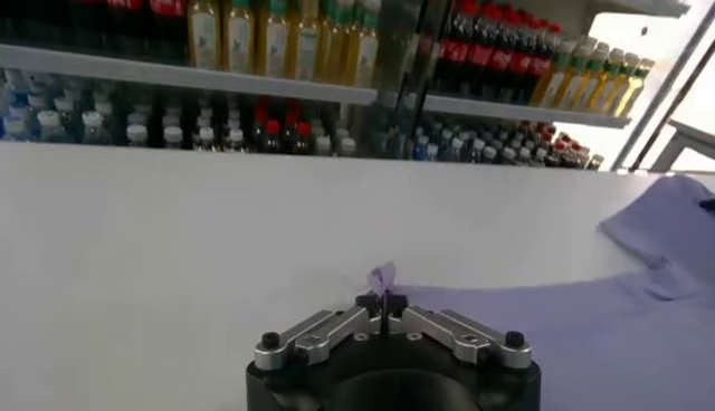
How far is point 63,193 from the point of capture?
10.64 inches

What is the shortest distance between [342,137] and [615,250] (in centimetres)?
75.3

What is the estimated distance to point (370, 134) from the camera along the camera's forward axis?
102.3 cm

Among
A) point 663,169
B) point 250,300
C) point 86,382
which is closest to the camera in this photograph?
point 86,382

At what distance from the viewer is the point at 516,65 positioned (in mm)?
1026

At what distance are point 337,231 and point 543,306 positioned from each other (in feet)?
0.551

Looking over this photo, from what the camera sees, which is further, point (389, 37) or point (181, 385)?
point (389, 37)

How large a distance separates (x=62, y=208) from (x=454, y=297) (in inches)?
11.24

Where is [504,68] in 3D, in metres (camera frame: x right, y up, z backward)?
(0.407, 0.396, -1.016)

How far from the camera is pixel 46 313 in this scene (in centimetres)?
19.3

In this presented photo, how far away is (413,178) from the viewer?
407 millimetres

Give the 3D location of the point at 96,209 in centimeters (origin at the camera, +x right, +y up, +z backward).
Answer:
(-18.8, 0.2, -26.4)

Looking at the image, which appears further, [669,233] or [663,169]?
[663,169]

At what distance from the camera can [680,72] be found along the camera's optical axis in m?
1.926

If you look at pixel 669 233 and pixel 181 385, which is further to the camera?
pixel 669 233

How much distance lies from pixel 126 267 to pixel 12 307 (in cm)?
5.4

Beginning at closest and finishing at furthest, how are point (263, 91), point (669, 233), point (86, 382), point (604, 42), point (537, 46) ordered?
point (86, 382)
point (669, 233)
point (263, 91)
point (537, 46)
point (604, 42)

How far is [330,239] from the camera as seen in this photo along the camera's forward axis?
0.292 m

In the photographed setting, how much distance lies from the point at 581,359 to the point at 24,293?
351 mm

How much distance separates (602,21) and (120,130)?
1693mm

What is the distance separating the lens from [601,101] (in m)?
1.200

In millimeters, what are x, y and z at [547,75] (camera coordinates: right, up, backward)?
(569, 407, -1095)

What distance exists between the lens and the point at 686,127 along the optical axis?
3.619 ft
